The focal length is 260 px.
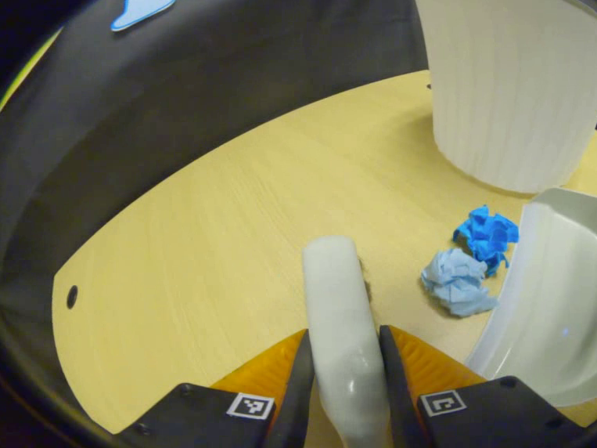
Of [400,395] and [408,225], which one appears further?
[408,225]

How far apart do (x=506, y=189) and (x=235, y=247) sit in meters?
0.28

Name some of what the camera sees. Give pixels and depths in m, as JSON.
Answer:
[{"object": "broom", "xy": [336, 302], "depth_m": 0.131}]

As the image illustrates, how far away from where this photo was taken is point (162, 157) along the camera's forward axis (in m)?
0.40

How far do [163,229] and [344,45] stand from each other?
1.747 feet

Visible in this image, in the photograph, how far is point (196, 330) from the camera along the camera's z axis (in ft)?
0.65

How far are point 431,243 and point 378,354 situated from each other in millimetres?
120

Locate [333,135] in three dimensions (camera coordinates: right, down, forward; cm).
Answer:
(4.8, -14.6, 34.3)

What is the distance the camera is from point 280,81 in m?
0.42

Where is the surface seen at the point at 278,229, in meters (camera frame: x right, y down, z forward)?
(-0.020, 0.006, 0.248)

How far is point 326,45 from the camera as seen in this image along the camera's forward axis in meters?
0.40

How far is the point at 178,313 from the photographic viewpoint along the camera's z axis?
0.21 metres

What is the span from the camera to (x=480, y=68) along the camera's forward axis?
0.12m

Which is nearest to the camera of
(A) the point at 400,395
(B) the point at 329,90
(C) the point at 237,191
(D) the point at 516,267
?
(A) the point at 400,395

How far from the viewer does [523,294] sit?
12.7 cm

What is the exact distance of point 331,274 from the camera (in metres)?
0.14

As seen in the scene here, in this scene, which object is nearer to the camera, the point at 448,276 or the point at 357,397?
the point at 357,397

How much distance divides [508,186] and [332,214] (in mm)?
184
